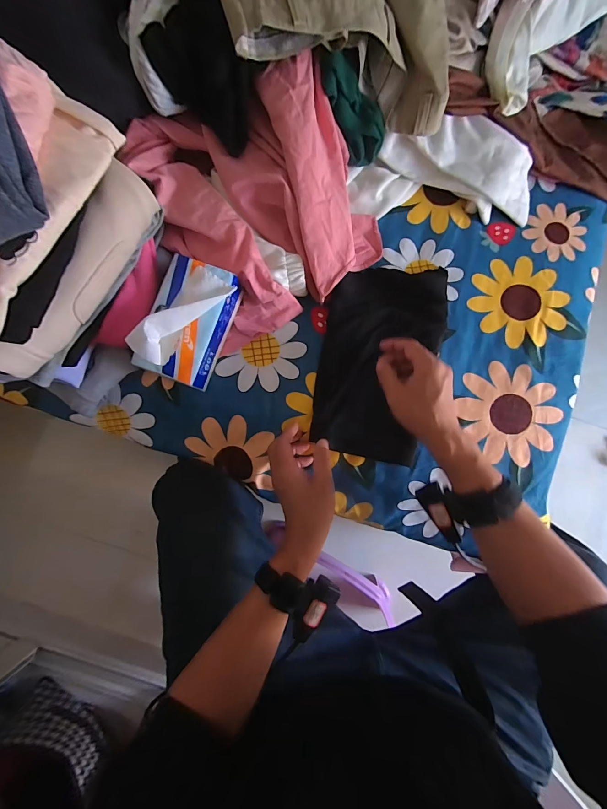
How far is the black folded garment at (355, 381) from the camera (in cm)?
49.5
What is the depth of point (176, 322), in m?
0.399
